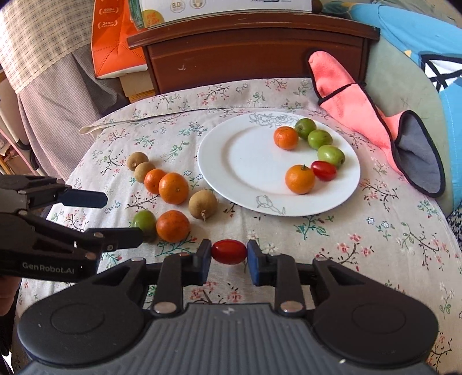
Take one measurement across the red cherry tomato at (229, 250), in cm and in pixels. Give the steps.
Real size ≈ 1.6 cm
Opposite edges: (229, 239), (229, 264)
Size in the image = 264 - 239 = 25 px
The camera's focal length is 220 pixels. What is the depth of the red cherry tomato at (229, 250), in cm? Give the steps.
Distance = focal length × real size / size in the image = 220 × 1.6 / 25 = 14.1 cm
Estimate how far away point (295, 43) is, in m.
0.317
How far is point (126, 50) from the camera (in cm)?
40.0
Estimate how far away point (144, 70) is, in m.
0.448
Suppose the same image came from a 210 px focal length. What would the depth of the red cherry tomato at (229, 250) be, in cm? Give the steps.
Distance = focal length × real size / size in the image = 210 × 1.6 / 25 = 13.4 cm
